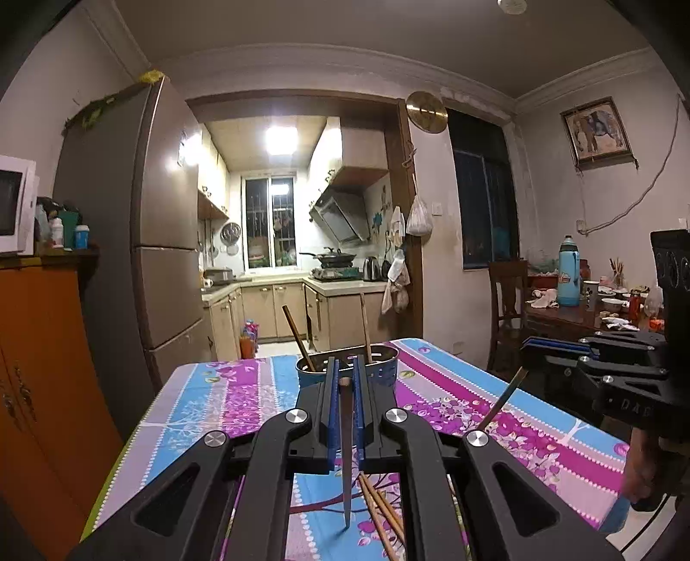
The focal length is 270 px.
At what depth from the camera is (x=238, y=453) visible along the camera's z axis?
0.219 feet

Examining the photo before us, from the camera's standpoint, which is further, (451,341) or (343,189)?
(343,189)

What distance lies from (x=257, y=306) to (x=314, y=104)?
2.33 meters

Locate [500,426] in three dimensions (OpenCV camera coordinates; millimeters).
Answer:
(265, 224, 354)

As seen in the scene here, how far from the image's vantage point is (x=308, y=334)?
3115 mm

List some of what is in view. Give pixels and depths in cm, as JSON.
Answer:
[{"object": "counter", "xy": [345, 288], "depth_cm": 182.9}]

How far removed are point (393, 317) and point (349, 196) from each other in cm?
121.8

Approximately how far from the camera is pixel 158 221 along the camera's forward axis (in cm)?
77.9

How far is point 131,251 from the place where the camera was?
0.66 meters

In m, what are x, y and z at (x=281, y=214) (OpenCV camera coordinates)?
(-0.889, -1.128, 3.600)

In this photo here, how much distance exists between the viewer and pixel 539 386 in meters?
1.52

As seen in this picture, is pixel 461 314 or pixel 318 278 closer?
pixel 461 314

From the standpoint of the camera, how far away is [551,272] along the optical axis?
1.66 meters

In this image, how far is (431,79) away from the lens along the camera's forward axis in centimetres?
151.3

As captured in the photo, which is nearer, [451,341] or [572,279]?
[572,279]

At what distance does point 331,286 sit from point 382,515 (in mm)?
1789

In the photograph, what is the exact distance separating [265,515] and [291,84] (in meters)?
1.91

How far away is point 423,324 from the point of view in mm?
1695
